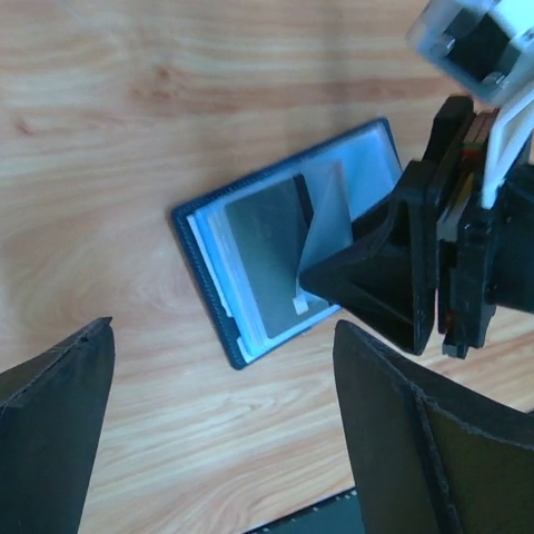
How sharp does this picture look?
Somewhat soft and slightly blurry
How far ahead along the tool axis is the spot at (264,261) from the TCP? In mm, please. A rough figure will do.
The gripper's remaining advance to be level with the spot at (264,261) is 99 millimeters.
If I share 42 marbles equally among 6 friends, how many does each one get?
Each friend gets 7 marbles.
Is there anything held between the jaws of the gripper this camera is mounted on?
Nothing, they're empty
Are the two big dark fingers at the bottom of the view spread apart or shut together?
The gripper is open, with a wide gap between its two fingers.
